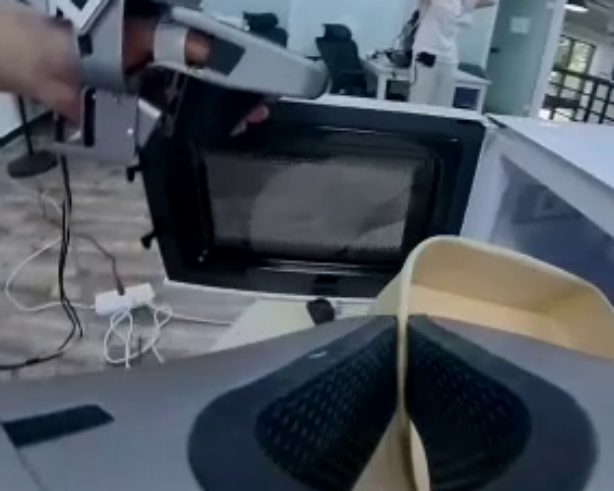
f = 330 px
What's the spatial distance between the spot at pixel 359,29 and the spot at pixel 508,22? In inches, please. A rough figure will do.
The 3D distance between the spot at pixel 359,29 and the spot at pixel 508,22 comes to 96 inches.
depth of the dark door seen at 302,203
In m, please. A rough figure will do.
The distance from the camera to the dark door seen at 302,203 is 0.36 meters.
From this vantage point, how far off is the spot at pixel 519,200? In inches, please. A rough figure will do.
The spot at pixel 519,200 sits 13 inches from the camera.
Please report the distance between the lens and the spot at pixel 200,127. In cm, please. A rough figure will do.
The spot at pixel 200,127 has a depth from the camera of 24 centimeters.
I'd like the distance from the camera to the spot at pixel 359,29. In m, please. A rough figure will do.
Along the camera's viewing axis, the spot at pixel 359,29 is 2.78 meters out.
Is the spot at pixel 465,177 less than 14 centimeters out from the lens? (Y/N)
N.
